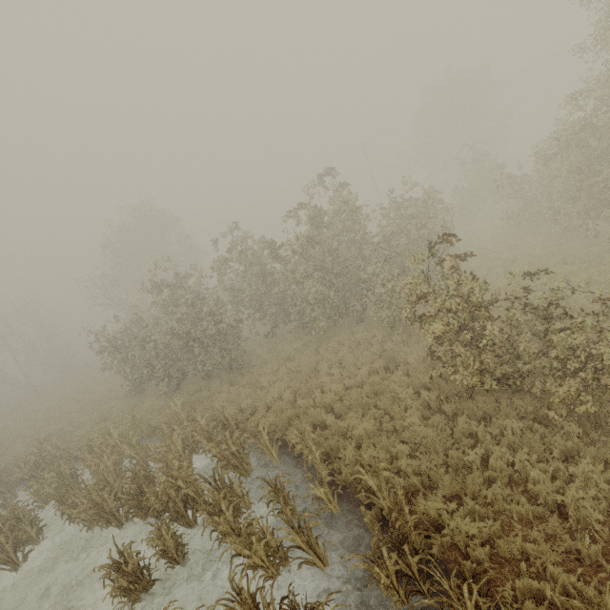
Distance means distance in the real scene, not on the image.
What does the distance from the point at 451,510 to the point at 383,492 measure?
1.27 meters

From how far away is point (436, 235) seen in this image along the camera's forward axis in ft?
49.4

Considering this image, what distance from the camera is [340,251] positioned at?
16469mm

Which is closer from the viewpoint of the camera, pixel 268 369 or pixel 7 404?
pixel 268 369

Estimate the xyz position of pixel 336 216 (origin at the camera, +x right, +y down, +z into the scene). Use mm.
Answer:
(1619, -4471, 15469)

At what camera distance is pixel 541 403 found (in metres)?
7.02

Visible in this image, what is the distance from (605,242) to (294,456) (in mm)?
16178

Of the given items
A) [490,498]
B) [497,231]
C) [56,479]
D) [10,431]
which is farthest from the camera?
[10,431]

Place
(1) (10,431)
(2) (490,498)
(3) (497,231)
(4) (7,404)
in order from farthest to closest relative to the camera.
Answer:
(4) (7,404) > (1) (10,431) > (3) (497,231) > (2) (490,498)

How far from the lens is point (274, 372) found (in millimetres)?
14461

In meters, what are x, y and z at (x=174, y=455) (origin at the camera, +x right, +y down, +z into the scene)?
(-4.05, 4.68, 9.50)

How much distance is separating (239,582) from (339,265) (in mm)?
12351

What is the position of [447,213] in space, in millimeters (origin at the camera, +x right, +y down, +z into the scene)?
(8723, -5572, 18672)

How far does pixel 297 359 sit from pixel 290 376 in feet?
5.58

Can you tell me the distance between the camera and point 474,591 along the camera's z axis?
12.7 ft

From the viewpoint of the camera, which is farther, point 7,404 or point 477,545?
point 7,404

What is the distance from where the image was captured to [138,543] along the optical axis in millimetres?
9008

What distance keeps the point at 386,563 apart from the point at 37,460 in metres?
15.8

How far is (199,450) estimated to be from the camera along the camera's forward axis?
11742 mm

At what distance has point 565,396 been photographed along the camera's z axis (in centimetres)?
632

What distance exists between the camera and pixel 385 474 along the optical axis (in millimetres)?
6055

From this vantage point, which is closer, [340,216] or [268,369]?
[268,369]
